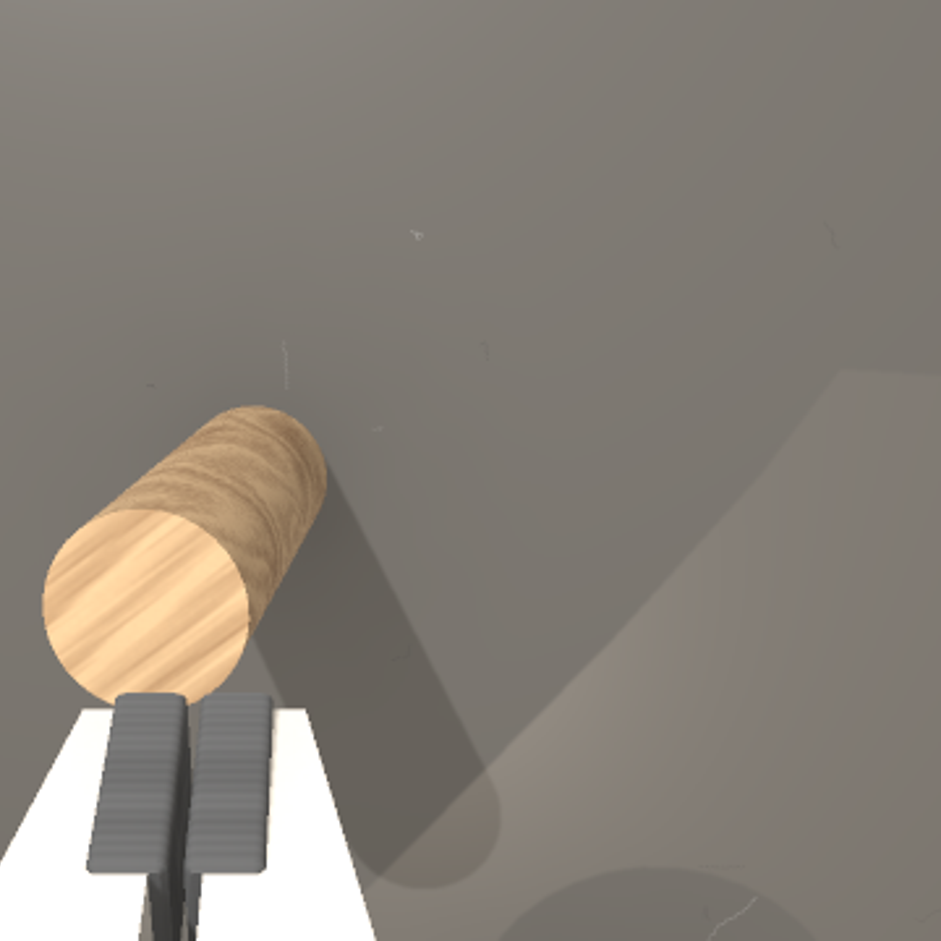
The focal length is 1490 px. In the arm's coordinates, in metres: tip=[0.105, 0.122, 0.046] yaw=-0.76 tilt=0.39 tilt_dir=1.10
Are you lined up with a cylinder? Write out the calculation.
Cylinder: at (186, 558)
Where the gripper would land: (349, 464)
Error right in the image ≈ -0.011 m
Error up in the image ≈ 0.003 m
Image right, in the arm's axes = (cos(yaw), sin(yaw)) = (cos(-0.76), sin(-0.76)) = (0.725, -0.689)
Image up, in the arm's axes = (-sin(yaw), cos(yaw)) = (0.689, 0.725)
Move = error right × image right + error up × image up = -0.011 × (0.725, -0.689) + 0.003 × (0.689, 0.725) = (-0.006, 0.010) m
Goal = tip + move = (0.105, 0.122) + (-0.006, 0.010) = (0.099, 0.132) m
Distance to move = √((-0.006)² + 0.010²) = 0.012 m
Lined up (within 0.02 m)? 0.012 < 0.02, so yes
